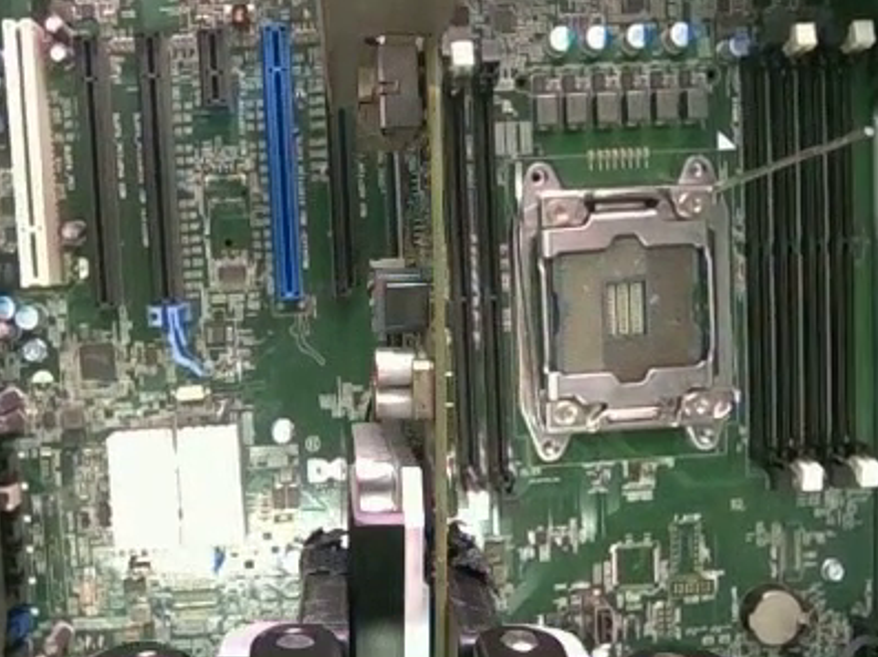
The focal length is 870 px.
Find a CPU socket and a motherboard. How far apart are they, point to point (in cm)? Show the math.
CPU socket: at (624, 346), depth ≈ 30.2 cm
Motherboard: at (664, 29), depth ≈ 29.7 cm
Gap in the image plane ≈ 10.9 cm
Depth gap = 30.2 - 29.7 = 0.5 cm
Straight-line distance = √(gap in the image plane² + depth gap²) = √(10.9² + 0.5²) = 10.9 cm
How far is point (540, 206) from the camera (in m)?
0.297
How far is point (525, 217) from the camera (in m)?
0.298
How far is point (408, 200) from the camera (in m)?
0.297
